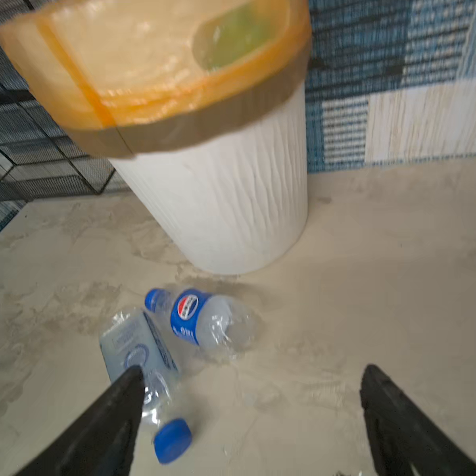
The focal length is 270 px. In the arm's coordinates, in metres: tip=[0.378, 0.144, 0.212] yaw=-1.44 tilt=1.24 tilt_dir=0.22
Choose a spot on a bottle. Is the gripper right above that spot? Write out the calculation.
Bottle: pixel (208, 319)
Where the gripper would land: (311, 460)
Gap right in the image ≈ -0.082 m
Gap up in the image ≈ 0.106 m
Image right, in the arm's axes = (cos(yaw), sin(yaw)) = (cos(-1.44), sin(-1.44)) = (0.130, -0.991)
Image up, in the arm's axes = (-sin(yaw), cos(yaw)) = (0.991, 0.130)
Move = gap right × image right + gap up × image up = -0.082 × (0.130, -0.991) + 0.106 × (0.991, 0.130) = (0.094, 0.095) m
New position = tip + move = (0.378, 0.144) + (0.094, 0.095) = (0.472, 0.239) m
Length of the move = √(0.094² + 0.095²) = 0.134 m
Lined up (within 0.02 m)? 0.134 ≥ 0.02, so no
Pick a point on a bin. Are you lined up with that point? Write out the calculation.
Bin: pixel (169, 83)
Where the gripper would land: (311, 460)
Gap right in the image ≈ -0.043 m
Gap up in the image ≈ 0.171 m
Image right, in the arm's axes = (cos(yaw), sin(yaw)) = (cos(-1.44), sin(-1.44)) = (0.130, -0.991)
Image up, in the arm's axes = (-sin(yaw), cos(yaw)) = (0.991, 0.130)
Move = gap right × image right + gap up × image up = -0.043 × (0.130, -0.991) + 0.171 × (0.991, 0.130) = (0.164, 0.065) m
New position = tip + move = (0.378, 0.144) + (0.164, 0.065) = (0.542, 0.209) m
Length of the move = √(0.164² + 0.065²) = 0.176 m
Lined up (within 0.02 m)? 0.176 ≥ 0.02, so no
